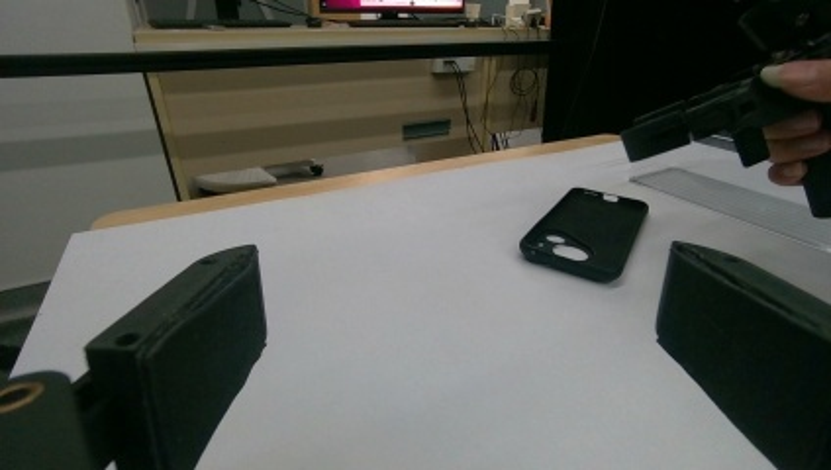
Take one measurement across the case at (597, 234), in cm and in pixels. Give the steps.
True size: about 8.0 cm
Edge pixels: (542, 218), (633, 246)
Apparent size = sqrt((633 - 542)^2 + (246 - 218)^2) = 95 px
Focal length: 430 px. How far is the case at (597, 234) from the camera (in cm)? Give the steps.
Distance from the camera = focal length * true size / apparent size = 430 * 8.0 / 95 = 36.2 cm
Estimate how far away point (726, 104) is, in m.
0.258
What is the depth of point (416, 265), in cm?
33.2
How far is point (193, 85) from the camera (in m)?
1.256
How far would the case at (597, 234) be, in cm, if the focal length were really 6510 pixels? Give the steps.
Distance from the camera = focal length * true size / apparent size = 6510 * 8.0 / 95 = 548.2 cm
